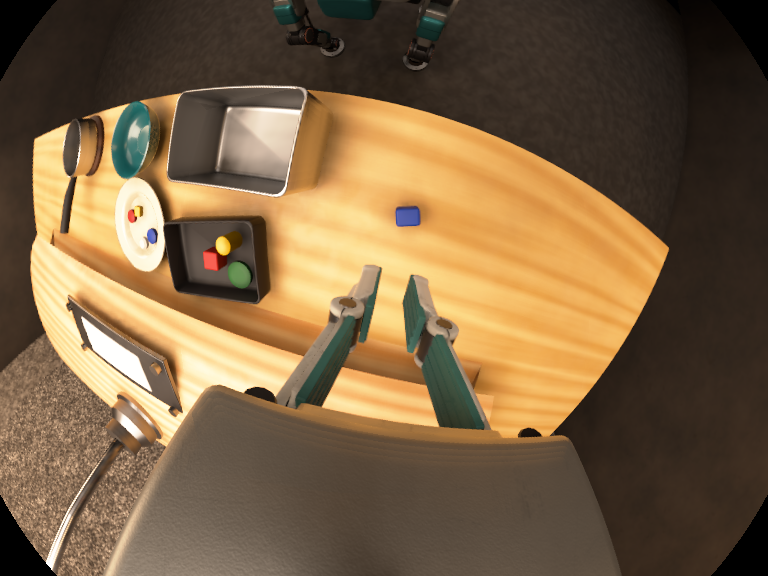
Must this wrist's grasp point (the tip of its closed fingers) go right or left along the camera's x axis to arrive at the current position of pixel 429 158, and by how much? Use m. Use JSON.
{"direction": "right", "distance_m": 0.041}

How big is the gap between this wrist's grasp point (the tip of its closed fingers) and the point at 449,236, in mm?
136

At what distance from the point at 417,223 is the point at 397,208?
0.97 inches

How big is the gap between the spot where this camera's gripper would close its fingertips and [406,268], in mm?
125

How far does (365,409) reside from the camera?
0.873 ft

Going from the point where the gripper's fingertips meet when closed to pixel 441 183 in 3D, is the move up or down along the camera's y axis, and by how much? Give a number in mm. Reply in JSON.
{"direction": "up", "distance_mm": 113}

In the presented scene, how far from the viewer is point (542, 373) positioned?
35.2cm

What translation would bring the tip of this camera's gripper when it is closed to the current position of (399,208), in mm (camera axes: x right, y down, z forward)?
(10, -83, 74)

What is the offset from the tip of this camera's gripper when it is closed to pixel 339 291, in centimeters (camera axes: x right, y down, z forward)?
(-5.8, -0.2, 13.7)

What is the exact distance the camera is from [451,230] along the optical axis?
27.2 centimetres

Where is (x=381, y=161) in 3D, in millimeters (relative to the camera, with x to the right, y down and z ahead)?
(-3, -128, 246)

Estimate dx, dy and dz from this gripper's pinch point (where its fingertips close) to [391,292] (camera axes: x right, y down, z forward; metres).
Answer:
(0.003, 0.000, 0.134)

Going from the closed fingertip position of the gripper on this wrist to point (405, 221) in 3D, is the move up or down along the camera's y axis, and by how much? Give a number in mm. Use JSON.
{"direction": "up", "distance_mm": 70}

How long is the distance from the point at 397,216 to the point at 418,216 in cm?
2.0

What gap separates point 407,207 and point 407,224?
0.059 ft

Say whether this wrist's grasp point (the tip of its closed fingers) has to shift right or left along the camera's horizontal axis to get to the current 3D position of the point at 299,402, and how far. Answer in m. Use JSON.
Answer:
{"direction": "left", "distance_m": 0.031}

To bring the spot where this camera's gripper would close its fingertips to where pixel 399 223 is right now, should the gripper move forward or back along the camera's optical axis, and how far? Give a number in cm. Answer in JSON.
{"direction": "forward", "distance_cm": 7.6}

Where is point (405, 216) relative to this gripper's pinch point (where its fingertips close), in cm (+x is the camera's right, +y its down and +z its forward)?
(1.5, -7.4, 7.3)

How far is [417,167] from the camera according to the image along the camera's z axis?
0.807 ft

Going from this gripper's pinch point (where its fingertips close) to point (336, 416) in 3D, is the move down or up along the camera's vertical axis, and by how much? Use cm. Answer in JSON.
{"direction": "down", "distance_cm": 2.4}
